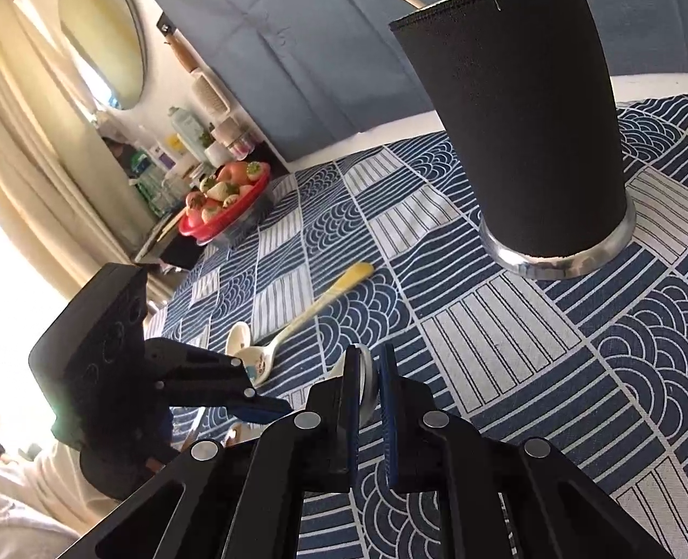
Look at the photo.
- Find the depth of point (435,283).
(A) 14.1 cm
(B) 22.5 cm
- B
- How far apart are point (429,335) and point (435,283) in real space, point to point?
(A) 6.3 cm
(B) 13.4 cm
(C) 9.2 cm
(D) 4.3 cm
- D
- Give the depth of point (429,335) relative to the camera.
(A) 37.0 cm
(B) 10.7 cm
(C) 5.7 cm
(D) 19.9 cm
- D
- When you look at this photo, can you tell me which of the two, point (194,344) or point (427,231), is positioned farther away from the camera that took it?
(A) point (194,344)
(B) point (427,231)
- A
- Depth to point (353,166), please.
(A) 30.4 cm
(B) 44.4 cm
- B
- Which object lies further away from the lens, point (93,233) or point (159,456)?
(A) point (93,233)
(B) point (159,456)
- A
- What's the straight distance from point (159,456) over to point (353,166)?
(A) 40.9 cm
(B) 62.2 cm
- A
